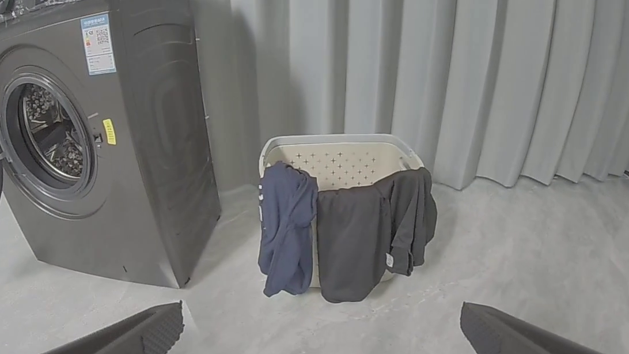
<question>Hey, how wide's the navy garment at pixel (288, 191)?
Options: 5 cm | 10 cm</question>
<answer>10 cm</answer>
